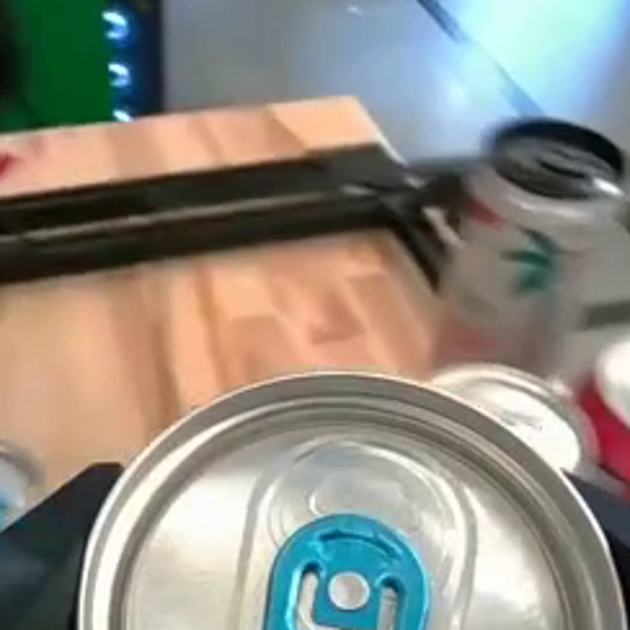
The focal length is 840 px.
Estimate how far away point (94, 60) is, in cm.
147.1
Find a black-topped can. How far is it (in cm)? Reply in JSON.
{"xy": [540, 210], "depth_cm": 29.8}
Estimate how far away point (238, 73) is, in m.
2.545
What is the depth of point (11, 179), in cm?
63.7
